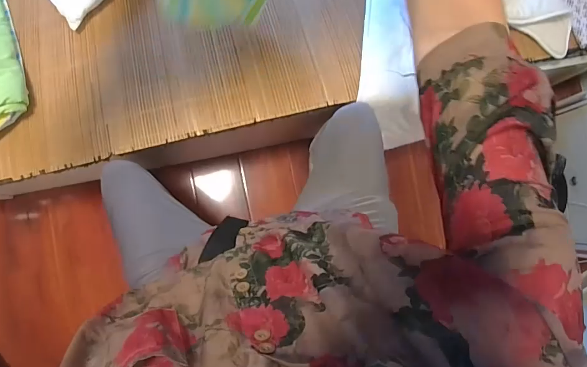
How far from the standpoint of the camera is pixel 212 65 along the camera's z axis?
2.373ft

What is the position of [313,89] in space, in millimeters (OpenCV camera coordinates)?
(42, -183, 742)

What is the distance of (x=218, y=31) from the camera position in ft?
2.377

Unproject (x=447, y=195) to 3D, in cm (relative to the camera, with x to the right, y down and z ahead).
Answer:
(10.6, 1.0, 24.8)

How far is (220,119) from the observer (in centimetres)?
72.0

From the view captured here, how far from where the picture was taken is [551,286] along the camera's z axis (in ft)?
0.572

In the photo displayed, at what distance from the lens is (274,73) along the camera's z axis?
736 millimetres

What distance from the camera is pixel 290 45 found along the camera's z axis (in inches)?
29.21

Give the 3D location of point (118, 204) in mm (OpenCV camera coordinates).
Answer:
(-314, 44, 641)

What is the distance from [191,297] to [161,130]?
1.496 feet

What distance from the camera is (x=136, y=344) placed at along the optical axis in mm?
253

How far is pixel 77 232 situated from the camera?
106.0 cm

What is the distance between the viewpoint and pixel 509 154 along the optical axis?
0.702ft

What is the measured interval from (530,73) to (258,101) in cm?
56.6
